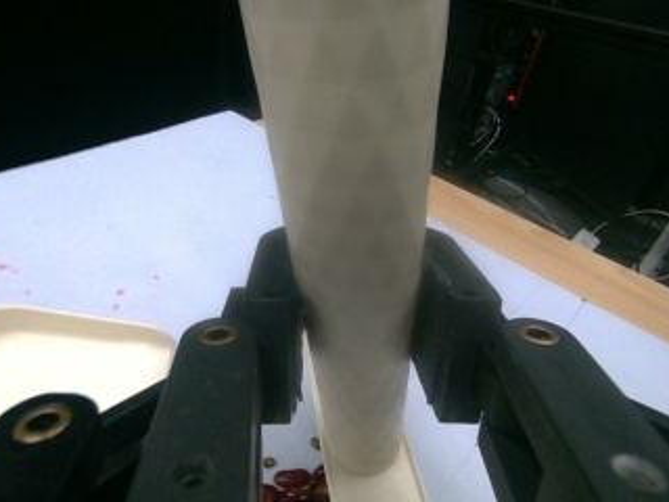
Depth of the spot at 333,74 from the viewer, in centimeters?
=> 5.6cm
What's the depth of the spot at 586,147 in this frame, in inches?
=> 62.3in
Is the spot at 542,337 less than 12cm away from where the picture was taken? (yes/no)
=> yes
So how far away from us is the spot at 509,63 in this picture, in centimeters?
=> 168.3cm
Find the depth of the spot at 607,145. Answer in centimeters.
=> 151.0cm
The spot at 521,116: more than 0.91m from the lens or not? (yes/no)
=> yes
